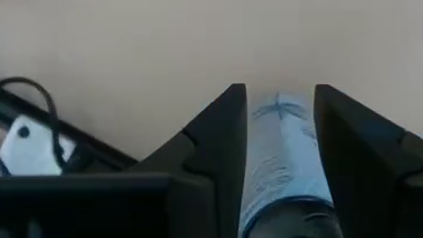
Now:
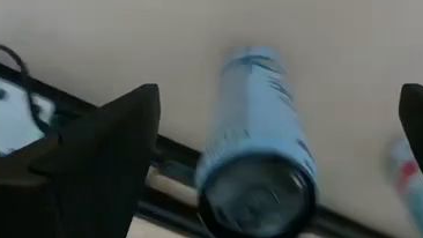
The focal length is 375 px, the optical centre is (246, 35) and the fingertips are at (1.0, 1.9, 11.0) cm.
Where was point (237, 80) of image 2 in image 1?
[272, 125]
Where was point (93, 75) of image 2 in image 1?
[115, 113]
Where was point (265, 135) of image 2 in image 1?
[305, 182]
